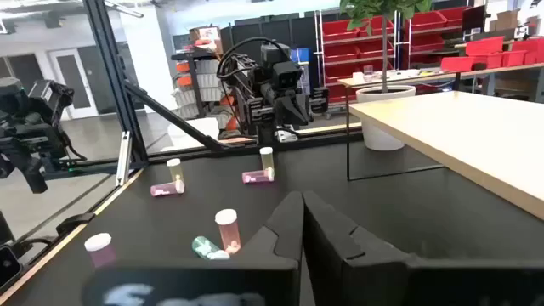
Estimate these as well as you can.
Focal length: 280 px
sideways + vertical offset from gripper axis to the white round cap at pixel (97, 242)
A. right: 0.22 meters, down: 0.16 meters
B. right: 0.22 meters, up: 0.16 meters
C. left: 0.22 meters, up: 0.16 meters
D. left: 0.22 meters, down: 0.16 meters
D.

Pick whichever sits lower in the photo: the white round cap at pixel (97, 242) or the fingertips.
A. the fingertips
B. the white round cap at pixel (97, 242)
B.

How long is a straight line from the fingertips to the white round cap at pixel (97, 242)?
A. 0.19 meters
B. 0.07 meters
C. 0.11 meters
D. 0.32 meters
D.

